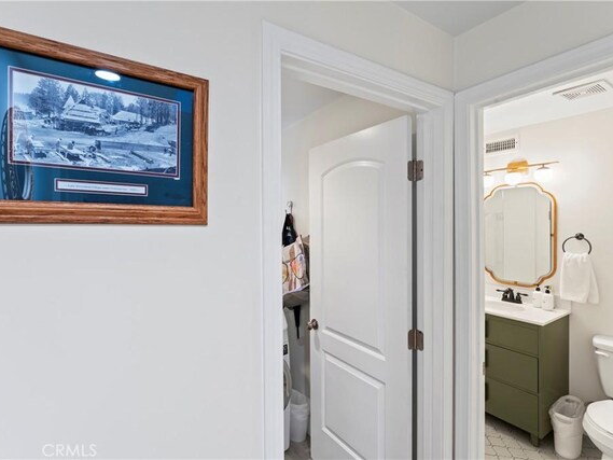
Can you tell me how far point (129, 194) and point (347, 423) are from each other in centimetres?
170

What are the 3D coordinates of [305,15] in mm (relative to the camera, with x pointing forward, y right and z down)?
(1053, -3, -669)

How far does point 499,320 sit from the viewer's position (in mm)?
2519

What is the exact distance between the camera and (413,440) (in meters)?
1.59

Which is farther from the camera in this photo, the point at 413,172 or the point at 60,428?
the point at 413,172

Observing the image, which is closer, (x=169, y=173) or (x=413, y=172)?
(x=169, y=173)

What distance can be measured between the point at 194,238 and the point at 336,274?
116 centimetres

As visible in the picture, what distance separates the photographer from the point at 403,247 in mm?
1519

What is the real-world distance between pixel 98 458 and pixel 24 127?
2.39 ft

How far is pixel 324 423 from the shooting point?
6.67ft

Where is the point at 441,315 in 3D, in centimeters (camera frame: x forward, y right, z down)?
(144, 57, 36)

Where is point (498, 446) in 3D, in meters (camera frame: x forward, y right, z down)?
(2.37, 1.34, 1.51)

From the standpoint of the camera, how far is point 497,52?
4.38 feet

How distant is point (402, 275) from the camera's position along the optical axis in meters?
1.52

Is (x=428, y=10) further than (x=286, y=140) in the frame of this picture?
No

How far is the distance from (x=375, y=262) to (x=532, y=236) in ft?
6.26

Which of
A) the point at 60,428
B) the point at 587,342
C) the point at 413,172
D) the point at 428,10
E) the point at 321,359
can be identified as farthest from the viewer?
the point at 587,342

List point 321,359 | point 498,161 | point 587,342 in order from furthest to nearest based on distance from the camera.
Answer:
point 498,161 → point 587,342 → point 321,359

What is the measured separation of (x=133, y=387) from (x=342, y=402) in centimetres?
139

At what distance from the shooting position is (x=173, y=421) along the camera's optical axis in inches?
33.1

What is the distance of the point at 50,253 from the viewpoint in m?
0.70

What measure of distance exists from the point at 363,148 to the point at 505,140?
1922 mm

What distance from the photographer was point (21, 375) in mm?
674
